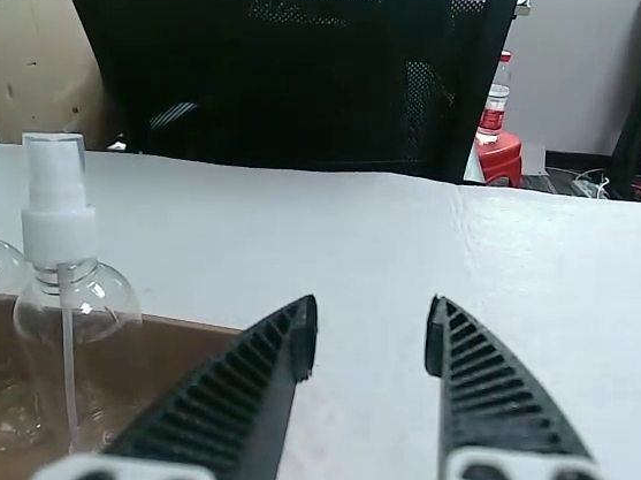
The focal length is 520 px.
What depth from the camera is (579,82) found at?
6.399ft

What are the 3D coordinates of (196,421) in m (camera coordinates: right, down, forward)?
(-0.021, 0.031, 0.090)

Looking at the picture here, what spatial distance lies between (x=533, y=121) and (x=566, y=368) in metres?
1.967

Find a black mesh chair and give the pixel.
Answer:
(302, 68)

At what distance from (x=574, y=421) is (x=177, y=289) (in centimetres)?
24.9

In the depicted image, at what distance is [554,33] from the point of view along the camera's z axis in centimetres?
187.4

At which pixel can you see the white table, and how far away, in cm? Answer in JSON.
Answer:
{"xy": [611, 276], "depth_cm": 39.4}

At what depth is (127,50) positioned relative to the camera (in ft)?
1.907

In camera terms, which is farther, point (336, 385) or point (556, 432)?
point (336, 385)

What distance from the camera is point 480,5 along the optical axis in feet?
1.563

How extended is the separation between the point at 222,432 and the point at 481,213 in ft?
1.328

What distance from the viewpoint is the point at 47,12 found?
1167 millimetres

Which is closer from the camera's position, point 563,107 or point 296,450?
point 296,450

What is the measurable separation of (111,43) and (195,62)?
0.097 meters

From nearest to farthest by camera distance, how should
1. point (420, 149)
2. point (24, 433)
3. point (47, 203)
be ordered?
point (47, 203) → point (24, 433) → point (420, 149)

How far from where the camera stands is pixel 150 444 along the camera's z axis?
0.277ft

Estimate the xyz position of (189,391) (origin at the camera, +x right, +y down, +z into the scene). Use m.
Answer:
(-0.024, 0.028, 0.097)

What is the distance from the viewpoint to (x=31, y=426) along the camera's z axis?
250 millimetres

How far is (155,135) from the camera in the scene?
2.141 feet
